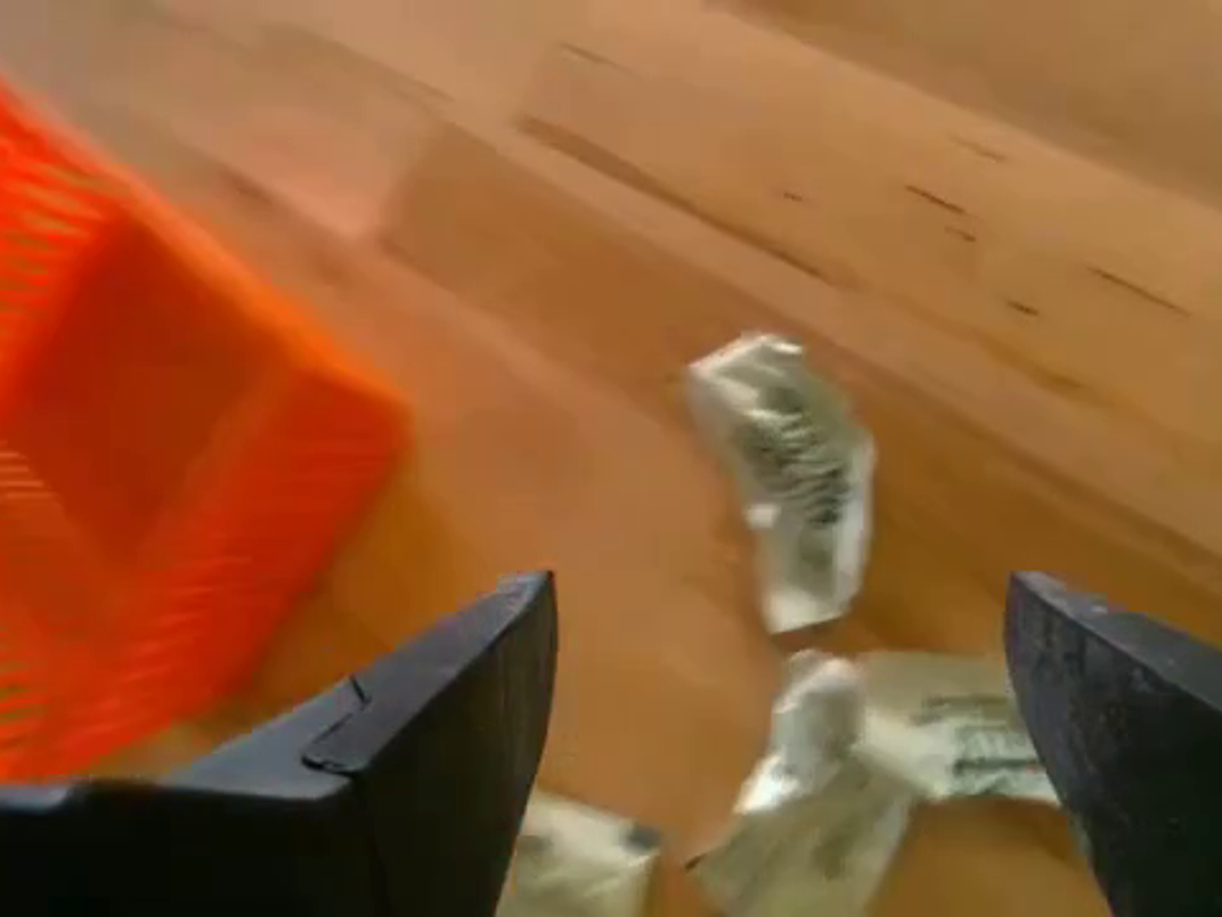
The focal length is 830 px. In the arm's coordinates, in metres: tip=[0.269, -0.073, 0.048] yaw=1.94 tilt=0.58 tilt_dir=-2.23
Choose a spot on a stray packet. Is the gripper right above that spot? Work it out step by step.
Stray packet: pixel (793, 444)
Spot straight below the gripper: (867, 595)
Gap right in the picture ≈ -0.016 m
Gap up in the picture ≈ 0.032 m
Picture right, in the arm's axes = (cos(yaw), sin(yaw)) = (cos(1.94), sin(1.94)) = (-0.361, 0.933)
Picture up, in the arm's axes = (-sin(yaw), cos(yaw)) = (-0.933, -0.361)
Move = gap right × picture right + gap up × picture up = -0.016 × (-0.361, 0.933) + 0.032 × (-0.933, -0.361) = (-0.024, -0.026) m
New position = tip + move = (0.269, -0.073) + (-0.024, -0.026) = (0.245, -0.099) m
Distance to move = √((-0.024)² + (-0.026)²) = 0.035 m
Lined up (within 0.02 m)? 0.035 ≥ 0.02, so no
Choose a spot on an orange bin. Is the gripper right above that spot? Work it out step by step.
Orange bin: pixel (143, 444)
Spot straight below the gripper: (867, 595)
Gap right in the picture ≈ -0.196 m
Gap up in the picture ≈ 0.039 m
Picture right, in the arm's axes = (cos(yaw), sin(yaw)) = (cos(1.94), sin(1.94)) = (-0.361, 0.933)
Picture up, in the arm's axes = (-sin(yaw), cos(yaw)) = (-0.933, -0.361)
Move = gap right × picture right + gap up × picture up = -0.196 × (-0.361, 0.933) + 0.039 × (-0.933, -0.361) = (0.034, -0.197) m
New position = tip + move = (0.269, -0.073) + (0.034, -0.197) = (0.303, -0.270) m
Distance to move = √(0.034² + (-0.197)²) = 0.200 m
Lined up (within 0.02 m)? 0.200 ≥ 0.02, so no
